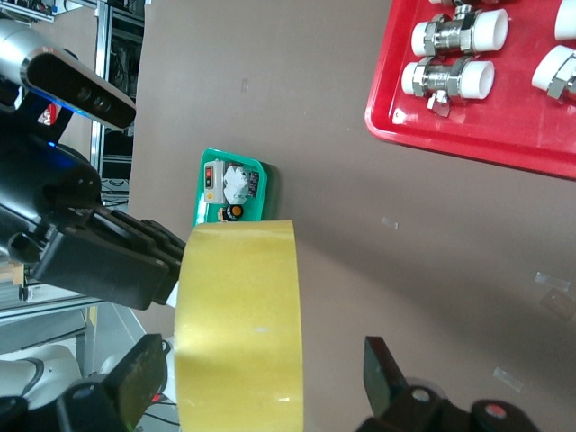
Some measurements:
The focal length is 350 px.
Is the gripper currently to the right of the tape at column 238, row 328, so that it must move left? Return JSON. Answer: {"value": true}
